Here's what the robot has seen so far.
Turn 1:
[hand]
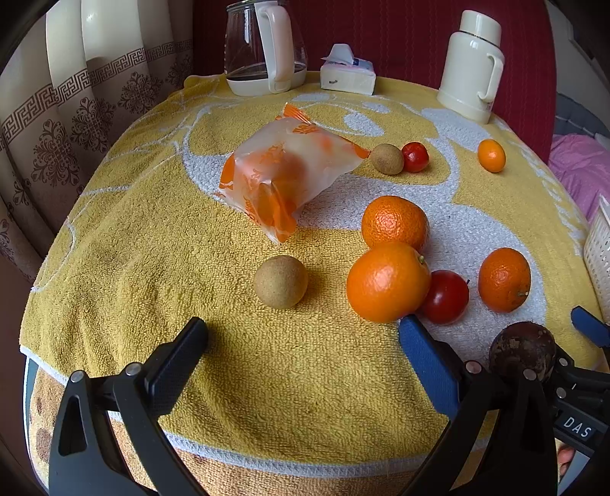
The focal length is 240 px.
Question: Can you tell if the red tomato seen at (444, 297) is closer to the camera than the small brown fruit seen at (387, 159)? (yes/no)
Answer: yes

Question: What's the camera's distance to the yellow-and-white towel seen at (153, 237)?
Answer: 0.151 m

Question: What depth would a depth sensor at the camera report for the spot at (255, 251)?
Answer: 0.143 m

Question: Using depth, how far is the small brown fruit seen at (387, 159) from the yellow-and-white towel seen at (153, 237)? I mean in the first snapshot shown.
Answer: 0.196 m

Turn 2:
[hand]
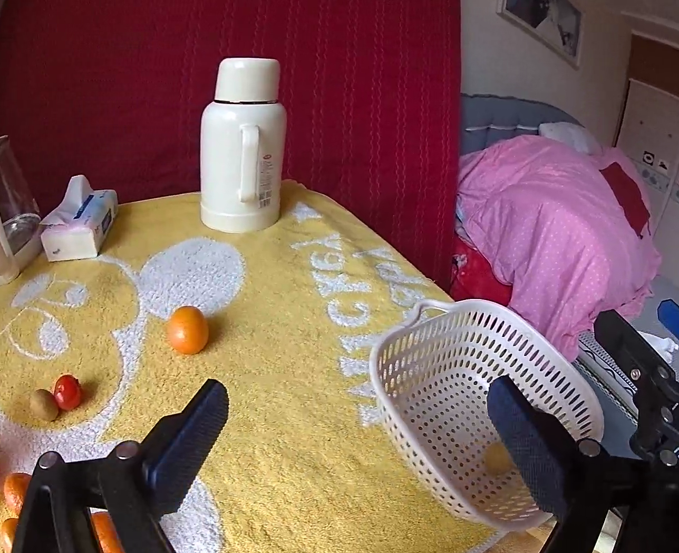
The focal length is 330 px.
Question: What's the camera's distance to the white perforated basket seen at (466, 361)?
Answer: 0.281 m

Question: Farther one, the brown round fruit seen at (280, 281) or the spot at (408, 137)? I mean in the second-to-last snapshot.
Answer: the spot at (408, 137)

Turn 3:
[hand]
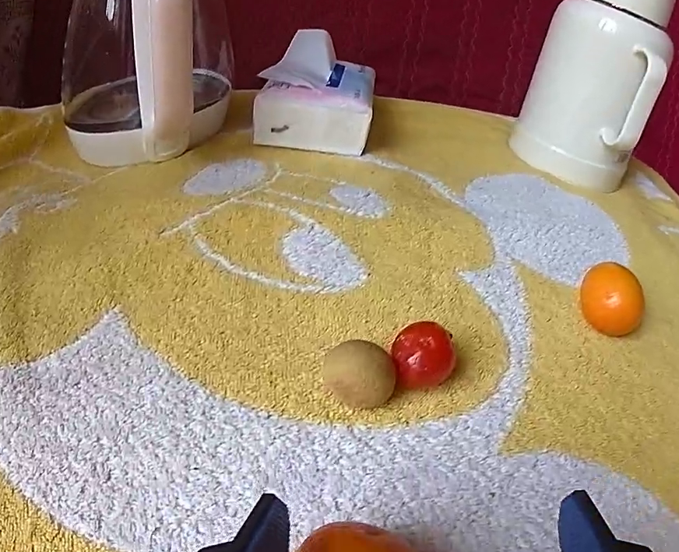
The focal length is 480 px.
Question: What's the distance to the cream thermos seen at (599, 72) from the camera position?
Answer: 0.360 m

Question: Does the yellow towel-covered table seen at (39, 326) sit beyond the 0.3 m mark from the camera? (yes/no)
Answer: no

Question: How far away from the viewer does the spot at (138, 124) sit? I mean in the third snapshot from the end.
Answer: 0.264 m

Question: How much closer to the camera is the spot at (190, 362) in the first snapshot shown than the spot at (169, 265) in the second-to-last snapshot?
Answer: 0.275 m

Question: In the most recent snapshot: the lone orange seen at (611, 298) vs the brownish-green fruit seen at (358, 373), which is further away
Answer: the lone orange

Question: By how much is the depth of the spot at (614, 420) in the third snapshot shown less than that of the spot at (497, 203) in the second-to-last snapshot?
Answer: 0.974 m

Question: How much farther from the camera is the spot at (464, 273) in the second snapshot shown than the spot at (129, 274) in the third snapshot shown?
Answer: 1.046 m

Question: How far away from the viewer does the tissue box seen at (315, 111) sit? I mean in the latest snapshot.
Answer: 0.369 m

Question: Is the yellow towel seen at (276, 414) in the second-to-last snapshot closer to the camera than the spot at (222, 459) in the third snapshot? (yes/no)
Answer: no

